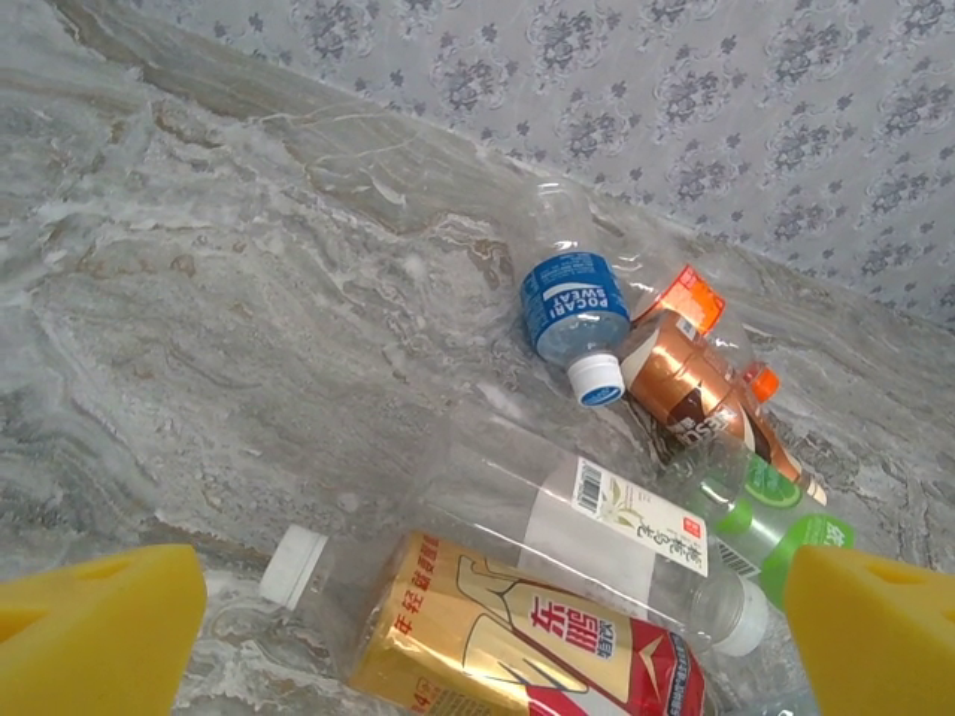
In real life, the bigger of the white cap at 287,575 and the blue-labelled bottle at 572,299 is the blue-labelled bottle.
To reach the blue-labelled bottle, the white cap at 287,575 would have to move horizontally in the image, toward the right.
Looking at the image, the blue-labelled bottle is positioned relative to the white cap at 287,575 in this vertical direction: up.
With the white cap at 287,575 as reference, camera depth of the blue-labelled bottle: farther.
